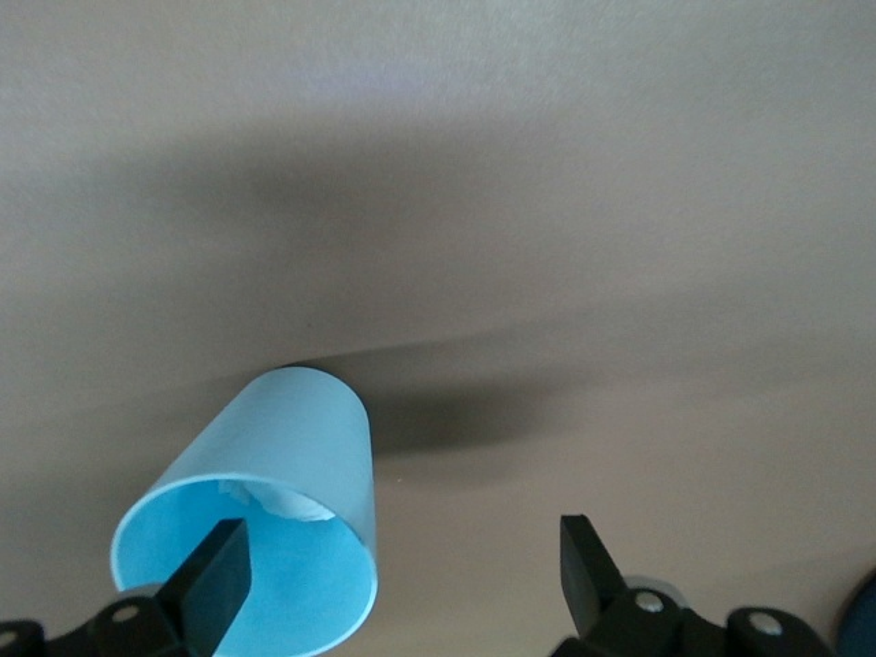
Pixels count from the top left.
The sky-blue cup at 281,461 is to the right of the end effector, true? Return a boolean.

False

